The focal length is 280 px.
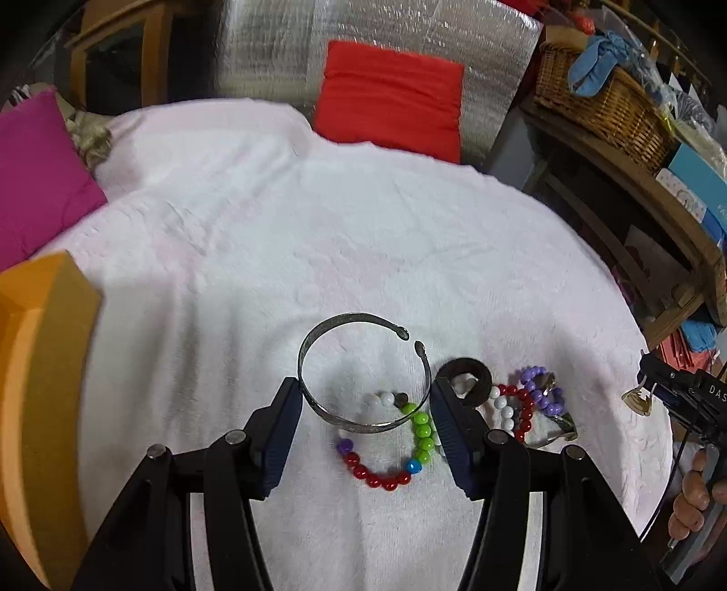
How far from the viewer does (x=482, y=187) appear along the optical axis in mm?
493

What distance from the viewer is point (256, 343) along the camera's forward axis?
0.187 m

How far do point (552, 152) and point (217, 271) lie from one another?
1152mm

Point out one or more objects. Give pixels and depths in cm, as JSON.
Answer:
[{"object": "red cushion", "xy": [391, 98], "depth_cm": 55.8}, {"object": "white towel", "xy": [364, 255], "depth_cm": 26.2}]

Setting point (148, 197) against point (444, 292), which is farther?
point (148, 197)

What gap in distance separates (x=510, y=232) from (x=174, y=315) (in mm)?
442

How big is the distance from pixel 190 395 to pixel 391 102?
736 mm

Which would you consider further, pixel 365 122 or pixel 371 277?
pixel 365 122

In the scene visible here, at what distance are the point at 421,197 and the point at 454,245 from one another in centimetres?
11.7

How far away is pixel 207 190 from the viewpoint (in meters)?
0.306

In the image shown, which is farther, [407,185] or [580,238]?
[580,238]

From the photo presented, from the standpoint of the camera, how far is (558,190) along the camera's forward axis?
0.774 metres

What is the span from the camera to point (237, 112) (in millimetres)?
389

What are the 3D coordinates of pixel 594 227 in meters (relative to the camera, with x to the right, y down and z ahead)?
(0.733, -0.269, 0.629)

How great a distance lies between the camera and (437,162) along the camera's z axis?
0.516m

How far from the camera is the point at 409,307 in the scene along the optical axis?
9.07 inches

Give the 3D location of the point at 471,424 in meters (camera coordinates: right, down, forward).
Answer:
(0.036, 0.037, 0.082)

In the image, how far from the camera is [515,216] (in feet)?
1.424
